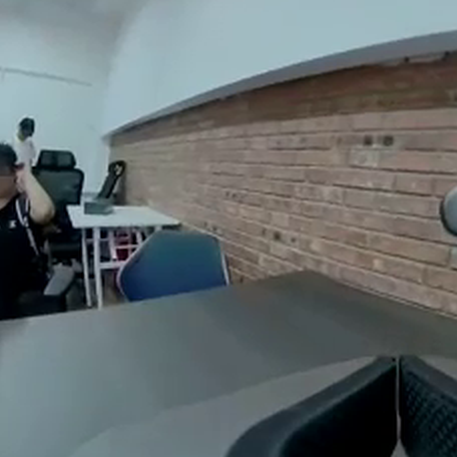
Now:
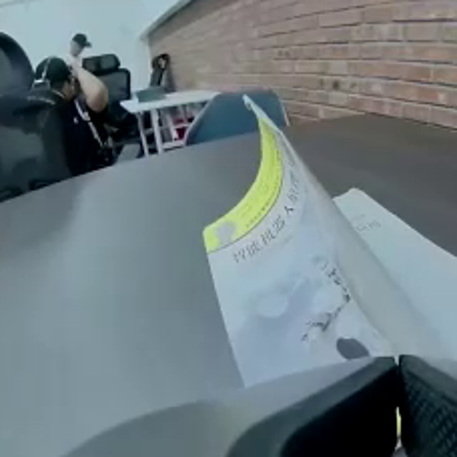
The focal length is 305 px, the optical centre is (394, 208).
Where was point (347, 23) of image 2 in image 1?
[292, 178]
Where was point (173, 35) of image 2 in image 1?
[132, 145]
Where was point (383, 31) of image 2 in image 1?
[324, 192]
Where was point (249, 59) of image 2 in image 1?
[199, 191]
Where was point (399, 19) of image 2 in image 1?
[339, 183]
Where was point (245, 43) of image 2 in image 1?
[197, 175]
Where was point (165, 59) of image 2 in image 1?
[121, 166]
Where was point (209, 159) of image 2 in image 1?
[132, 335]
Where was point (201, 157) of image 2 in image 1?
[125, 330]
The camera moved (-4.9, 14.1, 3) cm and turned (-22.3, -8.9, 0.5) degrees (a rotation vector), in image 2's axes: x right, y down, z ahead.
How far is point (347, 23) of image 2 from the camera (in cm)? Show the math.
Same point in image 1: (292, 178)
Lens distortion: too large to triangulate
Depth by eye ≈ 99.7 cm
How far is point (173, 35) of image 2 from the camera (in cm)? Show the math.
Same point in image 1: (132, 145)
Lens distortion: too large to triangulate
Depth by eye ≈ 234.7 cm
